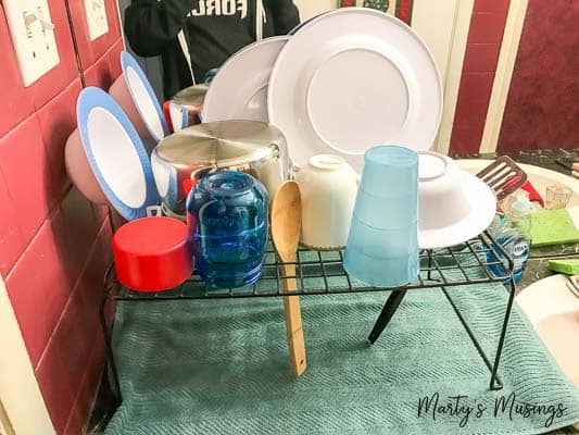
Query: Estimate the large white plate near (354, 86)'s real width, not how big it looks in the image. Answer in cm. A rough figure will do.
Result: 26 cm.
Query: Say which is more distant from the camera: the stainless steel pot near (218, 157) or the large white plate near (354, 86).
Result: The large white plate.
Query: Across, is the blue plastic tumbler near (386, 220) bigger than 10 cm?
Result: No.
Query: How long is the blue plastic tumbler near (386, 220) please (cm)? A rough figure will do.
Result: 17 cm.
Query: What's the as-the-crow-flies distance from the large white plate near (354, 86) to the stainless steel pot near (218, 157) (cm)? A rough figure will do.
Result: 27 cm.
